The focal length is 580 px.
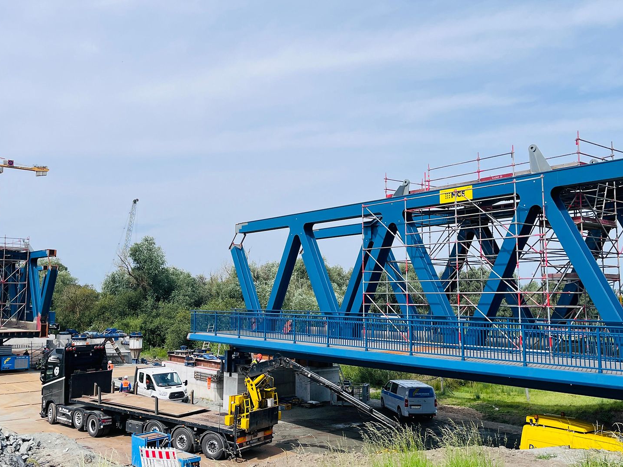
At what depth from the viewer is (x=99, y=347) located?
20.8 metres

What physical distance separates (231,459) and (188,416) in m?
1.92

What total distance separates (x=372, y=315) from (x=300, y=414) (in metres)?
6.51

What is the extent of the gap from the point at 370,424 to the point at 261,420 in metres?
6.36

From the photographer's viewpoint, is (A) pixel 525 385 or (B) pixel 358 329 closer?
(A) pixel 525 385

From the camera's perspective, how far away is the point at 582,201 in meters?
15.9

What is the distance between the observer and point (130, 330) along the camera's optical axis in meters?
46.9

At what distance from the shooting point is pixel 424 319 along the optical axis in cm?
1681

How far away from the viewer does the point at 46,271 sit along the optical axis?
32.9 metres

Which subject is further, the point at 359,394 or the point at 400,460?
the point at 359,394

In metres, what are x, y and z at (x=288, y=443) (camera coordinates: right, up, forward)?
(-0.74, -6.62, 18.28)

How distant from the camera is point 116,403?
712 inches

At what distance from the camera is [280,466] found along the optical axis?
13.8 meters

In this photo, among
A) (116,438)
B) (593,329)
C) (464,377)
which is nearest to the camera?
(593,329)

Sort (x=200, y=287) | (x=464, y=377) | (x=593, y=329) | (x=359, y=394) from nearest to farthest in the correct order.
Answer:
(x=593, y=329) → (x=464, y=377) → (x=359, y=394) → (x=200, y=287)

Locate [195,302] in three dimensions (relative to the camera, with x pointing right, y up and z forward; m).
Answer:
(-10.84, -6.42, 53.77)

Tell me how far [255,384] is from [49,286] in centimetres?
2019

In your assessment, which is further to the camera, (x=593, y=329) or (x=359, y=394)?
(x=359, y=394)

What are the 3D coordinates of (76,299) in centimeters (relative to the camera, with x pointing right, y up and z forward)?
(-2216, -623, 5365)

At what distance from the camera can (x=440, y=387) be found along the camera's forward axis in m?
29.5

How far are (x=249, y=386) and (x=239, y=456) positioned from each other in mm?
1867

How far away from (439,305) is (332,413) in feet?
28.9

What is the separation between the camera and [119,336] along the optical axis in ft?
131
